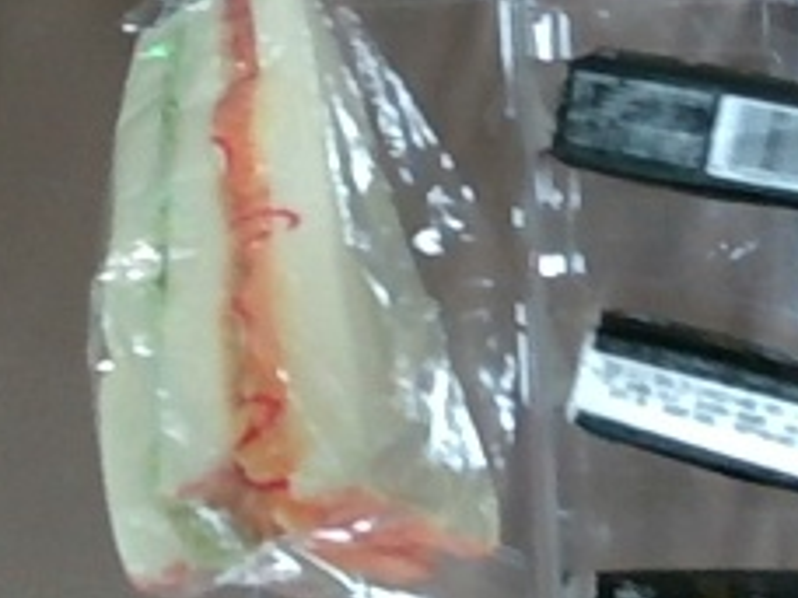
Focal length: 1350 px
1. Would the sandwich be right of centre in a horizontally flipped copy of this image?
yes
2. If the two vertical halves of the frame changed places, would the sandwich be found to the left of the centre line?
no
